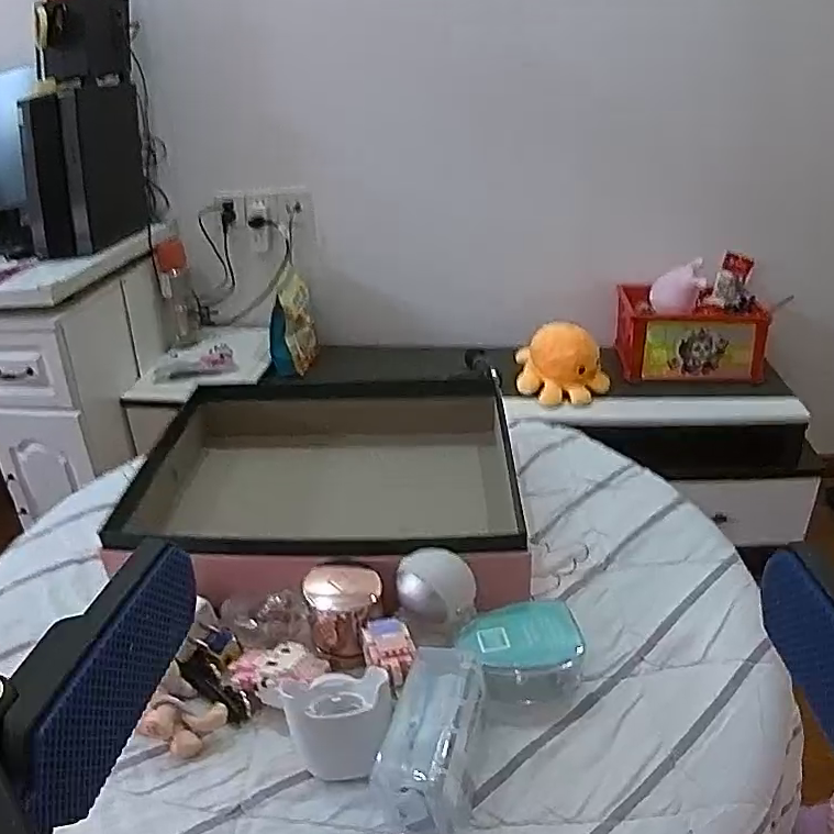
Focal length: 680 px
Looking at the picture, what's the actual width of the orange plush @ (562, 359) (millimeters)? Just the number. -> 169
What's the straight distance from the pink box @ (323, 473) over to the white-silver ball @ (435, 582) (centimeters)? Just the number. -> 22.7
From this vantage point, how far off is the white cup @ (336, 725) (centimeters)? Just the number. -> 27.9
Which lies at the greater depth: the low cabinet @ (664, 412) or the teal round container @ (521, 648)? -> low cabinet
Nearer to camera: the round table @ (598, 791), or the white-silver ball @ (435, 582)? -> round table
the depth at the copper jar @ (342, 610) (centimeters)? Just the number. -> 34.8
